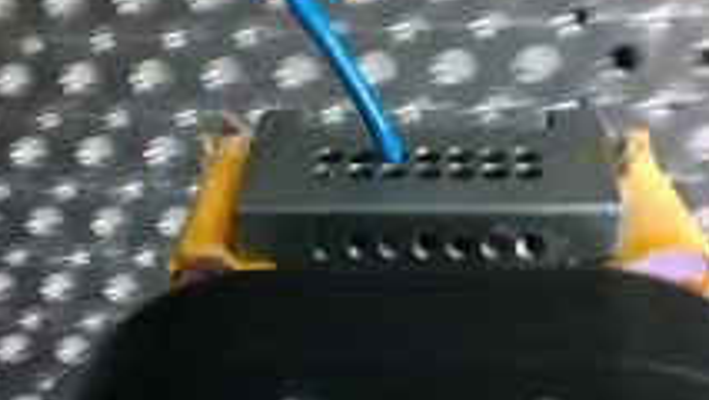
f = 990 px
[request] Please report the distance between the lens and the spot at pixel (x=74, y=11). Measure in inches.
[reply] 10.4 inches
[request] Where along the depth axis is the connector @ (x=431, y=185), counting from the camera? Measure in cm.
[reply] 12.5 centimeters
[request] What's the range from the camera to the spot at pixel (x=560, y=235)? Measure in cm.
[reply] 12.1 centimeters
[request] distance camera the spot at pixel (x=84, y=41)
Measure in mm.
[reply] 268 millimeters
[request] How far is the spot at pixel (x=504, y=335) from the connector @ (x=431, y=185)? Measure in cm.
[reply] 4.4 centimeters
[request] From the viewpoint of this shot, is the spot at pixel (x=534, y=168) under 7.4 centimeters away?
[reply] Nope
